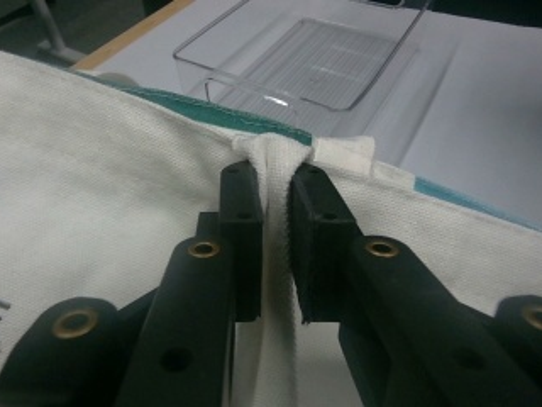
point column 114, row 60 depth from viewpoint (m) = 0.441
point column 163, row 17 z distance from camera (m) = 0.515
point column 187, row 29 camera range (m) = 0.487
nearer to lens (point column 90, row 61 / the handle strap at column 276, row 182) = handle strap at column 276, row 182
